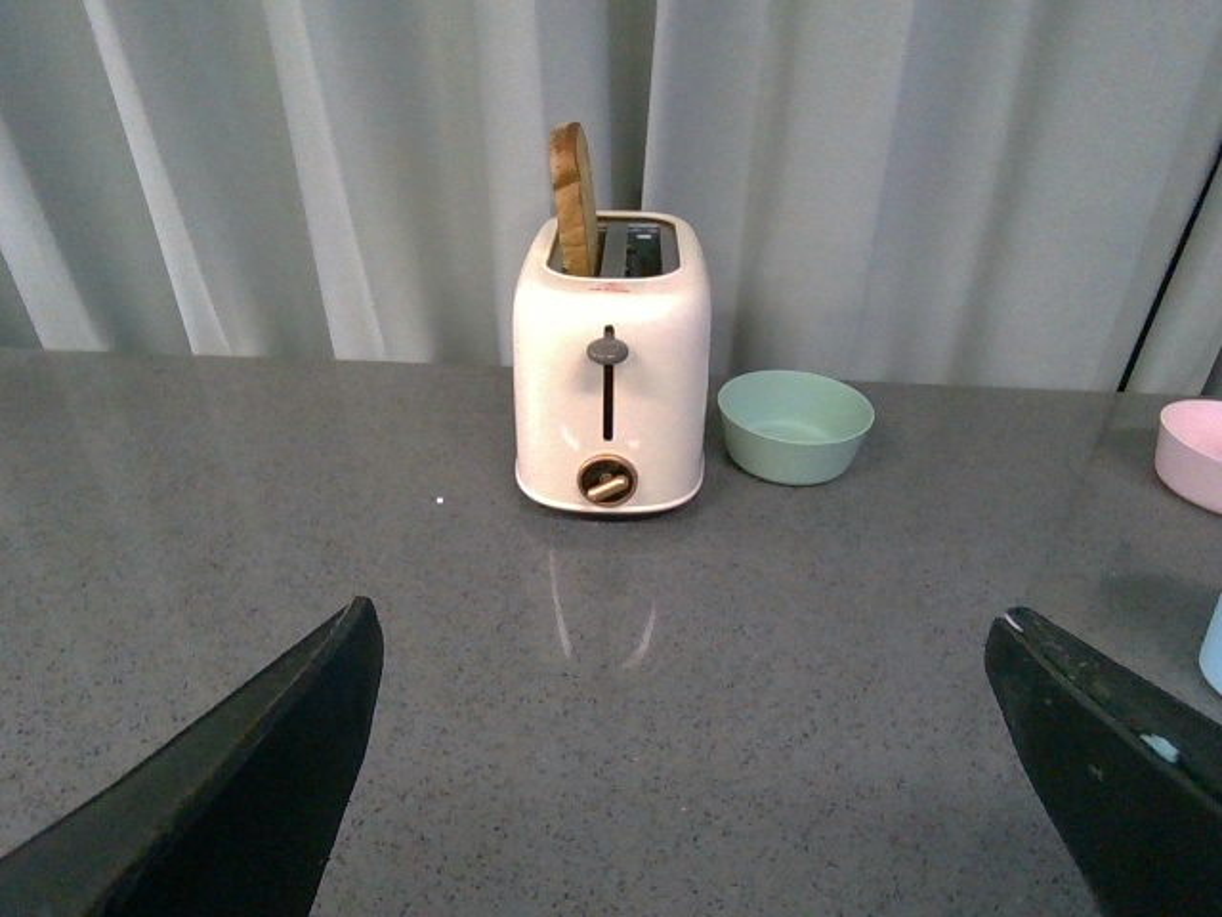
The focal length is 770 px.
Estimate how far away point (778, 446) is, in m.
0.552
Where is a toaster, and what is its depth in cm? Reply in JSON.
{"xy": [608, 344], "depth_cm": 43.7}
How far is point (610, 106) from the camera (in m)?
0.614
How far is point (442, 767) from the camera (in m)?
0.362
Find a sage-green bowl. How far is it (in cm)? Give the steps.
Pixel: (787, 415)
Opposite edges: (724, 427), (869, 427)
Apparent span = 869 - 724 = 145 px
True span ~ 11.3 cm
Depth = focal length * true span / apparent span = 770 * 11.3 / 145 = 60.0 cm
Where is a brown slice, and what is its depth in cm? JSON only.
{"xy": [569, 153], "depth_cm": 48.2}
